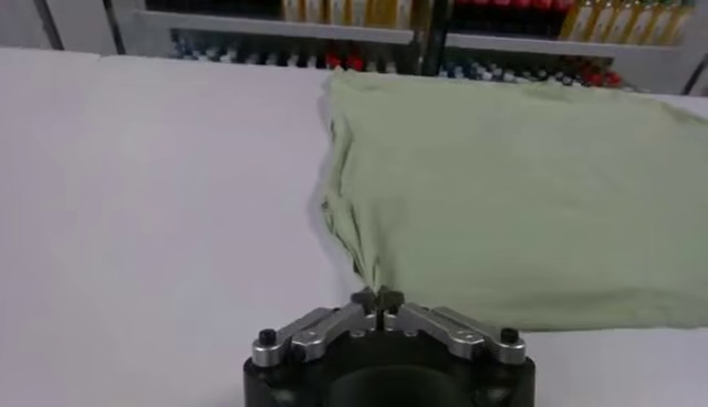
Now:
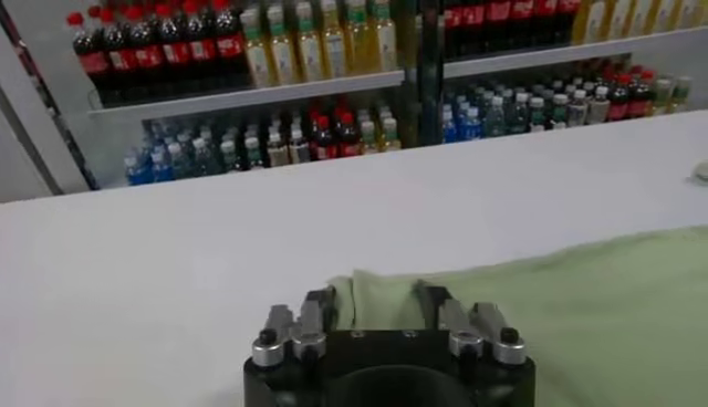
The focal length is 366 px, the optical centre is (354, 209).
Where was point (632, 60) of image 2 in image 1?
[611, 66]
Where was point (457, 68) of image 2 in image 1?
[459, 39]
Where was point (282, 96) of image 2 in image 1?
[305, 33]
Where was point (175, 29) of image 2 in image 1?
out of view
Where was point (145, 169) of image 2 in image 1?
hidden
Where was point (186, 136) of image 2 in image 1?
[213, 53]
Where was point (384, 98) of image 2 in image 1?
[392, 55]
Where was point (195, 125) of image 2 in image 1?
[222, 45]
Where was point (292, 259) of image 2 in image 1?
[322, 111]
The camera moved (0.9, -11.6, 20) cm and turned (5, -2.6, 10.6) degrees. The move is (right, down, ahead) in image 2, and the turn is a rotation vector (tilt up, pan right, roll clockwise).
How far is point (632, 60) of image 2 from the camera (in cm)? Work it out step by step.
Match in image 1: (611, 66)
Lens distortion: small
Without the rotation = (611, 66) rotated by (-5, 2.6, -10.6) degrees = (599, 52)
Shift in x = 599 - 632 = -33 px
Pixels from centre = 599 - 354 = 245 px
Depth = (focal length × move right - pixels from centre × move ahead) / shift = (366 × 0.9 - 245 × 20) / (-33) = (329.4 - 4900) / (-33) = -4570.6 / (-33) = 138.5 cm
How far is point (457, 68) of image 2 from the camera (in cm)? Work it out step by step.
Match in image 1: (459, 39)
Lens distortion: small
Without the rotation = (459, 39) rotated by (-5, 2.6, -10.6) degrees = (443, 57)
Shift in x = 443 - 457 = -14 px
Pixels from centre = 443 - 354 = 89 px
Depth = (focal length × move right - pixels from centre × move ahead) / shift = (366 × 0.9 - 89 × 20) / (-14) = (329.4 - 1780) / (-14) = -1450.6 / (-14) = 103.6 cm
